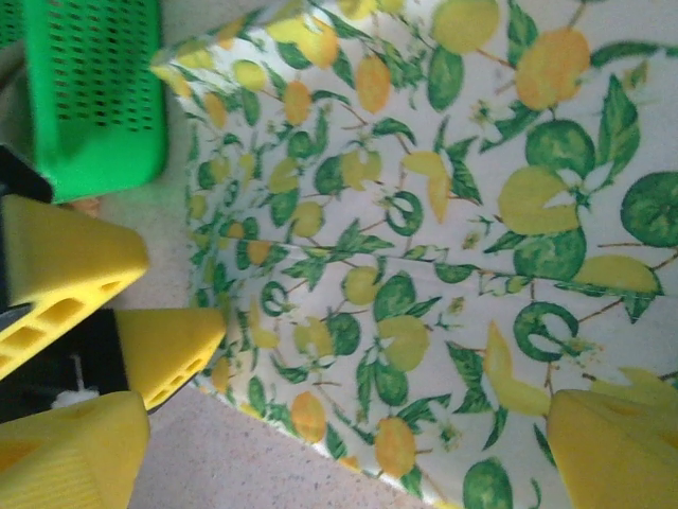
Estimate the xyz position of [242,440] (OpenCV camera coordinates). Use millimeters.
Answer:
(-71, 131, 298)

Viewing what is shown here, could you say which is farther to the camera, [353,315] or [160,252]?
[160,252]

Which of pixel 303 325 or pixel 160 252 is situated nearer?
pixel 303 325

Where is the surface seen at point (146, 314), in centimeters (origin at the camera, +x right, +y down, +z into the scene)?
(-10.7, 3.1, 22.7)

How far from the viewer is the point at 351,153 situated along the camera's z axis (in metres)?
0.189

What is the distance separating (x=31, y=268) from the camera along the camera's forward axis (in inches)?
4.30

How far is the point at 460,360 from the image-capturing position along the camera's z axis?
14.5 centimetres

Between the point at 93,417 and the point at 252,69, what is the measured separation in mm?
198

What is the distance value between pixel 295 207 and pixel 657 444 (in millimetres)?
176

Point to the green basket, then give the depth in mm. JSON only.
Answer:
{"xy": [95, 95], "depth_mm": 287}

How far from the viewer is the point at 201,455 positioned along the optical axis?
0.345 meters

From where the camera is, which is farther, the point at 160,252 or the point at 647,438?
the point at 160,252

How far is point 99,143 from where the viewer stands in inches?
11.44

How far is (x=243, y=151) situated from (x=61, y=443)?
0.208 m

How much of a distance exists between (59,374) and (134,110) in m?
0.209

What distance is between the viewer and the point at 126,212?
42.9cm

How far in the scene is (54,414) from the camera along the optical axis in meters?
0.080

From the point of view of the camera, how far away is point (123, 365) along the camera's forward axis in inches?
8.43
